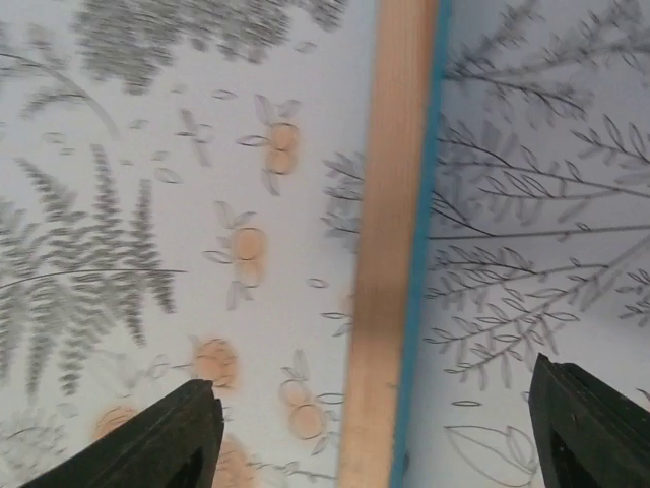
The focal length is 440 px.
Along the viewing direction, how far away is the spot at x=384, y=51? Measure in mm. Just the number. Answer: 125
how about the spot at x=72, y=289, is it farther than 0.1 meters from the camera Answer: Yes
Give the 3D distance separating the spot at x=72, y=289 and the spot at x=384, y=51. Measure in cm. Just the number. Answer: 15.0
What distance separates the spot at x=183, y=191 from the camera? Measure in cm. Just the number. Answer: 15.9
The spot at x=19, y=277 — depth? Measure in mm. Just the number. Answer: 195
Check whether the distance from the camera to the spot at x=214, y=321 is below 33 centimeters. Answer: Yes
